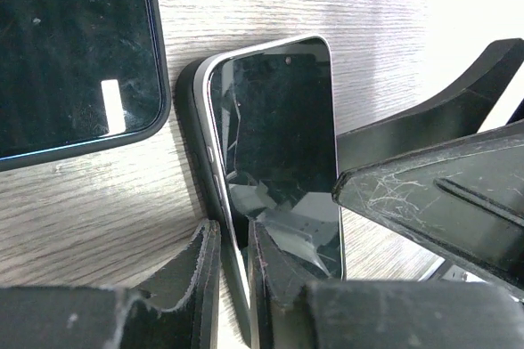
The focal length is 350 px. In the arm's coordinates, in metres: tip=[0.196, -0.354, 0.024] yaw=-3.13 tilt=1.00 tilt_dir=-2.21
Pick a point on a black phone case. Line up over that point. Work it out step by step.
Black phone case: at (20, 161)
Spot straight below the gripper: (233, 230)
Error right in the image ≈ -0.077 m
Error up in the image ≈ 0.033 m
Image right, in the arm's axes = (cos(yaw), sin(yaw)) = (cos(-3.13), sin(-3.13)) = (-1.000, -0.012)
Image up, in the arm's axes = (-sin(yaw), cos(yaw)) = (0.012, -1.000)
Move = error right × image right + error up × image up = -0.077 × (-1.000, -0.012) + 0.033 × (0.012, -1.000) = (0.077, -0.032) m
Target = tip + move = (0.196, -0.354) + (0.077, -0.032) = (0.273, -0.386) m
Distance to move = √(0.077² + (-0.032)²) = 0.083 m
Lined up already (within 0.02 m)? 0.083 ≥ 0.02, so no
